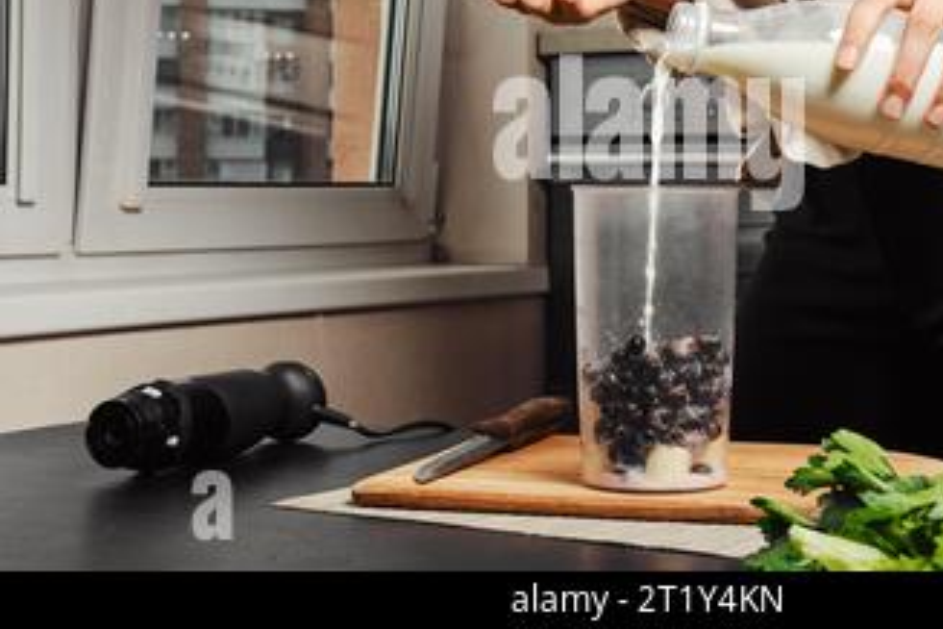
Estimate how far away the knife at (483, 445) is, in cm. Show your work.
Edges: (414, 472), (573, 407)
Physical size across the line of sight: about 10.8 cm
Size in the image = sqrt((573 - 414)^2 + (472 - 407)^2) = 172 px
Focal length: about 1600 px
Depth = focal length * physical size / size in the image = 1600 * 10.8 / 172 = 100.5 cm
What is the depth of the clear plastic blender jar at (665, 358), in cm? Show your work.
Edges: (655, 187), (655, 493)
Physical size across the line of sight: about 17.2 cm
Size in the image = 493 - 187 = 306 px
Depth = focal length * physical size / size in the image = 1600 * 17.2 / 306 = 89.9 cm
